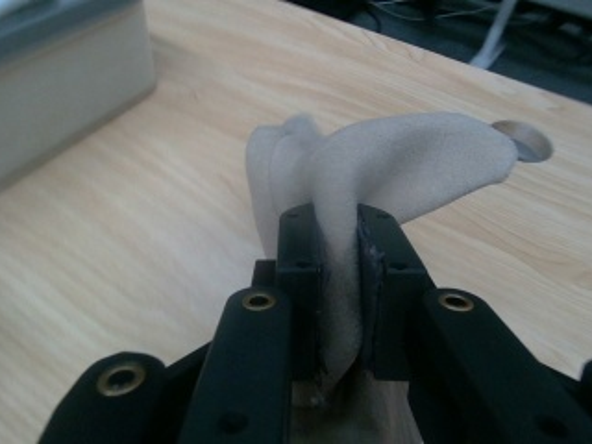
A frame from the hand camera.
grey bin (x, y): (x=13, y=102)
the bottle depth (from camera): Can't see any bottle.
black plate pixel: Can't see any black plate.
